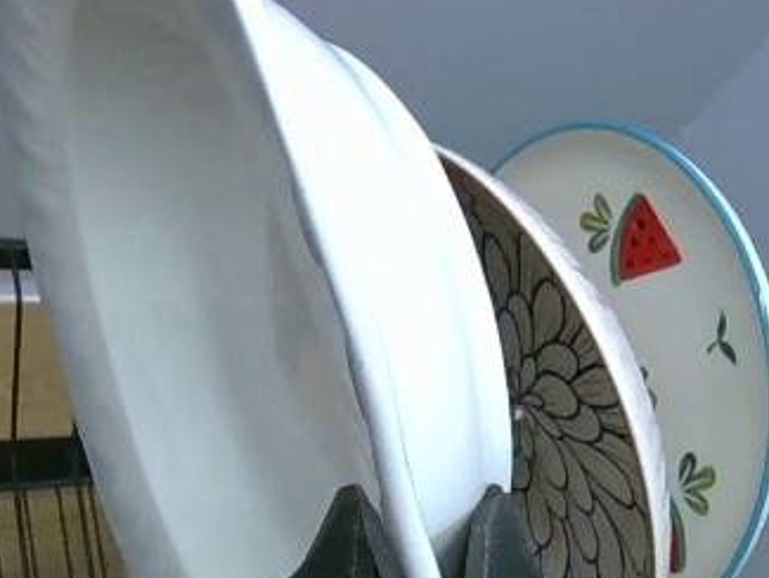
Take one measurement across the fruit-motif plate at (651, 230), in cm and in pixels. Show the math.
True size ≈ 16.5 cm
Edge pixels: (597, 125), (746, 557)
Size in pixels = sqrt((746 - 597)^2 + (557 - 125)^2) = 457 px
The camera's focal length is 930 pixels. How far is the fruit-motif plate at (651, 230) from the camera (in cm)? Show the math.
Distance = focal length * true size / size in pixels = 930 * 16.5 / 457 = 33.6 cm
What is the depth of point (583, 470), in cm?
32.2
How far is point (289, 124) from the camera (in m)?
0.100
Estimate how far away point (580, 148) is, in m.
0.359
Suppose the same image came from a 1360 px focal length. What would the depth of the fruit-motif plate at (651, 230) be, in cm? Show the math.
Distance = focal length * true size / size in pixels = 1360 * 16.5 / 457 = 49.1 cm
